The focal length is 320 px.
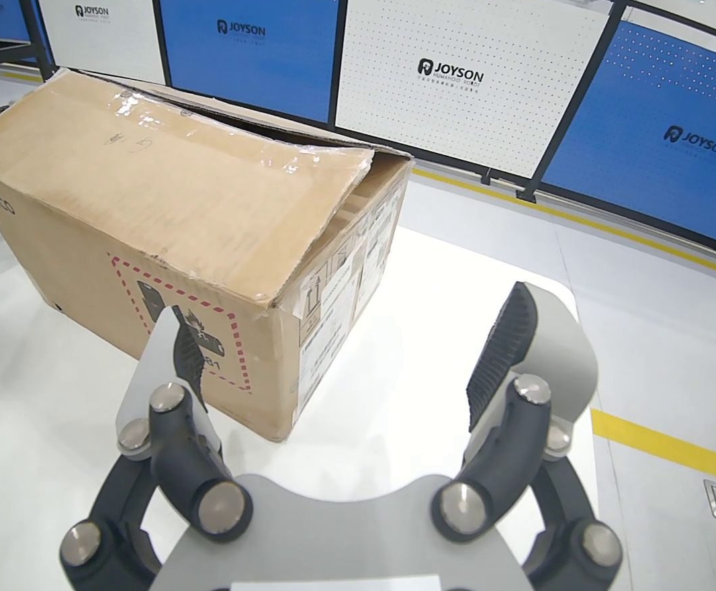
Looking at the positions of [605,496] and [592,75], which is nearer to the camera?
[605,496]

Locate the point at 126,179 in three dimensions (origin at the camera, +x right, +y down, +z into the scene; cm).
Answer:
(-15.1, -7.3, 20.1)

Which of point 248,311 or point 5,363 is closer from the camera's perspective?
point 248,311

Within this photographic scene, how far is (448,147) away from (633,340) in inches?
62.69

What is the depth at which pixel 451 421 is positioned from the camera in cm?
30.6

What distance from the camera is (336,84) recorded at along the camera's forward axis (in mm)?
2162

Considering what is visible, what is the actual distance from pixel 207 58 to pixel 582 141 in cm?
268.3

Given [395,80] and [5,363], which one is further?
[395,80]

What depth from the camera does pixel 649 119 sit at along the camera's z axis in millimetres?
1718

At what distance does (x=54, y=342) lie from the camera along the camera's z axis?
11.89 inches

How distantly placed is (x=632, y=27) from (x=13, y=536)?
2.635 meters

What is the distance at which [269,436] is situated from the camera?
0.891ft

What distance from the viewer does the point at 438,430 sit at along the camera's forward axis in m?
0.298

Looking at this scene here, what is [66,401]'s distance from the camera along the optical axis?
0.269m

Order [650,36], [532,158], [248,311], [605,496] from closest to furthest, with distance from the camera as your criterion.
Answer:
[248,311], [605,496], [650,36], [532,158]

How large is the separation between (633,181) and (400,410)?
2.519 m

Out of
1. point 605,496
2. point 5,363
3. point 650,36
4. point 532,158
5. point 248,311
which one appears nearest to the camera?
point 248,311

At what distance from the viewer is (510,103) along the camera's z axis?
1926mm

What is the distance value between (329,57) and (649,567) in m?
2.763

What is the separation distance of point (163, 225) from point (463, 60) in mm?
2298

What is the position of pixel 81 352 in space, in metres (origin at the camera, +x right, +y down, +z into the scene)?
(-0.260, 0.055, 0.299)

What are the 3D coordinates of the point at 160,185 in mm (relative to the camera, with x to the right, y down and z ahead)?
(-127, -68, 199)

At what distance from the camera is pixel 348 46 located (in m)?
1.989
